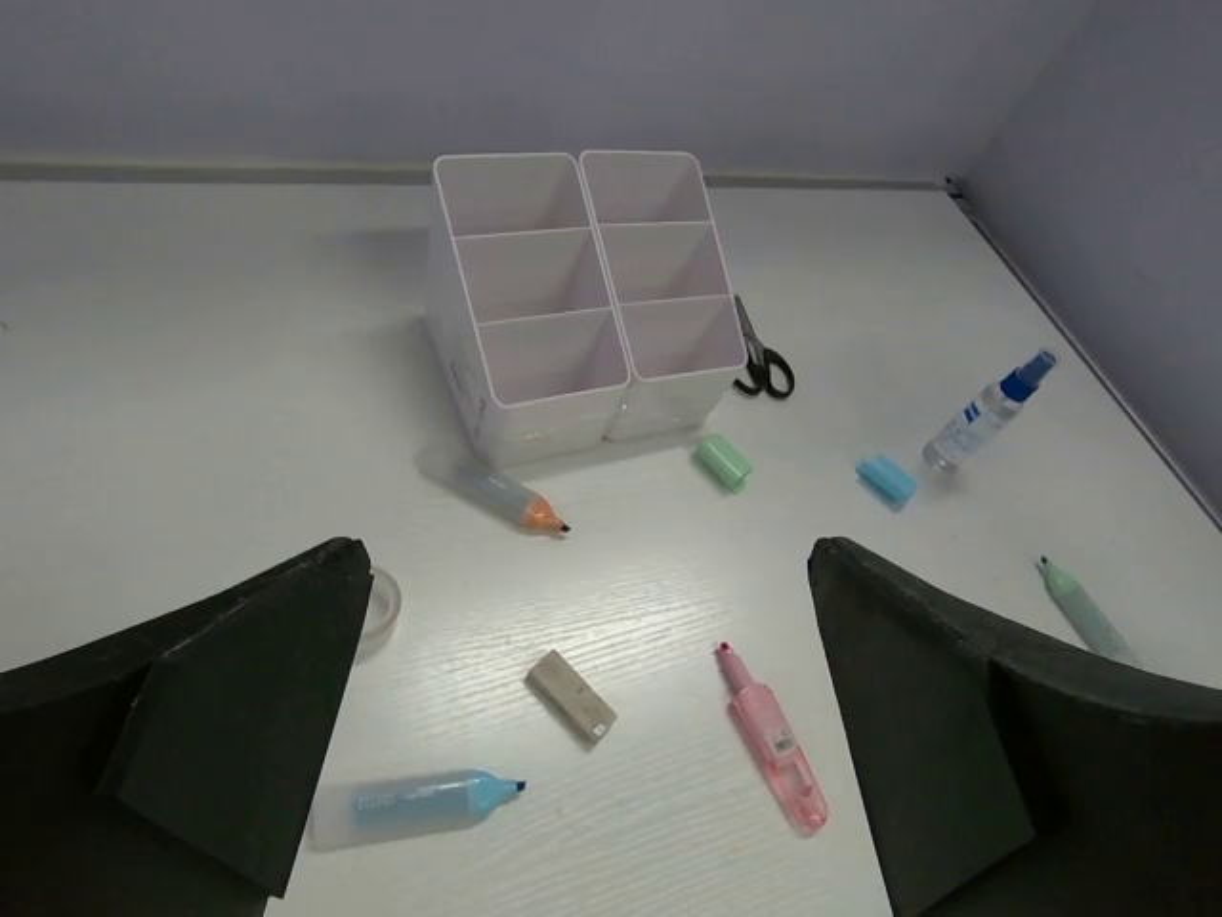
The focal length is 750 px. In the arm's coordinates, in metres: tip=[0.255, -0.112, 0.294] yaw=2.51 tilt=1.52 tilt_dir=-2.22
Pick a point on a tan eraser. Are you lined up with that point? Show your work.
Tan eraser: pixel (554, 677)
Spot straight below the gripper: (453, 823)
Gap right in the image ≈ 0.047 m
Gap up in the image ≈ 0.079 m
Image right, in the arm's axes = (cos(yaw), sin(yaw)) = (cos(2.51), sin(2.51)) = (-0.807, 0.590)
Image up, in the arm's axes = (-sin(yaw), cos(yaw)) = (-0.590, -0.807)
Move = gap right × image right + gap up × image up = 0.047 × (-0.807, 0.590) + 0.079 × (-0.590, -0.807) = (-0.085, -0.036) m
New position = tip + move = (0.255, -0.112) + (-0.085, -0.036) = (0.170, -0.148) m
Length of the move = √((-0.085)² + (-0.036)²) = 0.092 m
Lined up (within 0.02 m)? 0.092 ≥ 0.02, so no
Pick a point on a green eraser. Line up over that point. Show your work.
Green eraser: pixel (722, 459)
Spot straight below the gripper: (453, 823)
Gap right in the image ≈ 0.160 m
Gap up in the image ≈ 0.247 m
Image right, in the arm's axes = (cos(yaw), sin(yaw)) = (cos(2.51), sin(2.51)) = (-0.807, 0.590)
Image up, in the arm's axes = (-sin(yaw), cos(yaw)) = (-0.590, -0.807)
Move = gap right × image right + gap up × image up = 0.160 × (-0.807, 0.590) + 0.247 × (-0.590, -0.807) = (-0.275, -0.105) m
New position = tip + move = (0.255, -0.112) + (-0.275, -0.105) = (-0.020, -0.217) m
Length of the move = √((-0.275)² + (-0.105)²) = 0.294 m
Lined up before the move (within 0.02 m)? 0.294 ≥ 0.02, so no
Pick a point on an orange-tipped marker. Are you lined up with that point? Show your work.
Orange-tipped marker: pixel (461, 472)
Spot straight below the gripper: (453, 823)
Gap right in the image ≈ -0.020 m
Gap up in the image ≈ 0.207 m
Image right, in the arm's axes = (cos(yaw), sin(yaw)) = (cos(2.51), sin(2.51)) = (-0.807, 0.590)
Image up, in the arm's axes = (-sin(yaw), cos(yaw)) = (-0.590, -0.807)
Move = gap right × image right + gap up × image up = -0.020 × (-0.807, 0.590) + 0.207 × (-0.590, -0.807) = (-0.106, -0.179) m
New position = tip + move = (0.255, -0.112) + (-0.106, -0.179) = (0.149, -0.291) m
Length of the move = √((-0.106)² + (-0.179)²) = 0.208 m
Lined up (within 0.02 m)? 0.208 ≥ 0.02, so no
